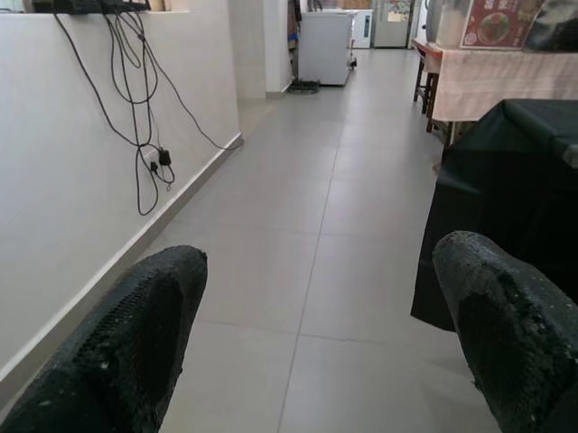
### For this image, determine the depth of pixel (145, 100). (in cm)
130.9cm

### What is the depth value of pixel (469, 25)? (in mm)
1082mm

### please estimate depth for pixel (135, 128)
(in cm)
126.9cm

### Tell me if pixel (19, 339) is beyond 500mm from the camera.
yes

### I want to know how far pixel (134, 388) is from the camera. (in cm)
6.3cm

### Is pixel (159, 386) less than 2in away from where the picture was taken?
no

